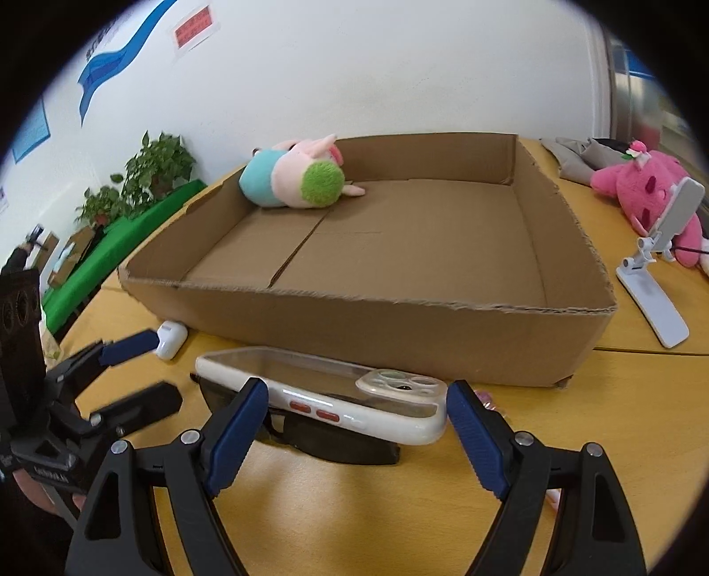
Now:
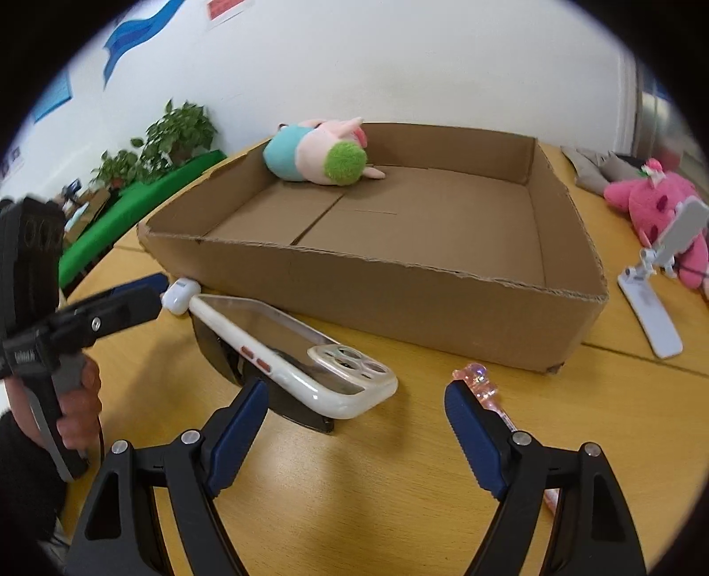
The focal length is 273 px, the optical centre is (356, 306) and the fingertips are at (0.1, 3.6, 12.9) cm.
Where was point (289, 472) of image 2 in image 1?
[307, 509]
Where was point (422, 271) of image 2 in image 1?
[413, 306]
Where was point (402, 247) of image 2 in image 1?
[388, 270]
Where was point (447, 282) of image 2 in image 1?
[441, 315]
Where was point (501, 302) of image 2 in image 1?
[502, 328]
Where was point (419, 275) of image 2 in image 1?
[409, 309]
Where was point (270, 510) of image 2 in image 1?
[292, 545]
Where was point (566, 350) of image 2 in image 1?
[574, 364]
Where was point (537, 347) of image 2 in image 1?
[542, 367]
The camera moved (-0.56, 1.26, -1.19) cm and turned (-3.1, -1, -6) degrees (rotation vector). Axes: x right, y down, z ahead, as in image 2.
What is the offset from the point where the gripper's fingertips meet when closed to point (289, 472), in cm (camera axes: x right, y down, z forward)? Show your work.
Match in image 1: (307, 509)
Lens distortion: too large to triangulate
Depth ≈ 13.4 cm
Right of the camera ≈ -3.9 cm
Down from the camera ≈ 9.7 cm
Offset = (right, down, depth) - fingertips = (-3.9, 9.7, 13.4) - (0.1, 3.6, 12.9) = (-4.0, 6.1, 0.5) cm
Would closing now pinch that exact spot? no
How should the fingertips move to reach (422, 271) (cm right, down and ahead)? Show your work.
Match in image 1: (413, 306)
Lens distortion: small
Without the rotation = (413, 306) rotated by (3.1, 1, 6) degrees = (418, 297)
Parallax in y = 297 - 271 = 26 px
Pixels from centre = 297 - 306 = -9 px
Depth = (focal length * move down - pixels from centre * move ahead) / parallax = (273 * 1.26 - (-9) * (-1.19)) / 26 = (343.98 - 10.71) / 26 = 333.27 / 26 = 12.8 cm
Right of the camera = (x - centre x) * depth / focal length = (422 - 356) * 12.8 / 273 = 3.1 cm
Down from the camera = (y - centre y) * depth / focal length = (271 - 306) * 12.8 / 273 = -1.6 cm
Offset = (right, down, depth) - fingertips = (3.1, -1.6, 12.8) - (0.1, 3.6, 12.9) = (3.0, -5.2, -0.1) cm
Would closing now pinch that exact spot? no
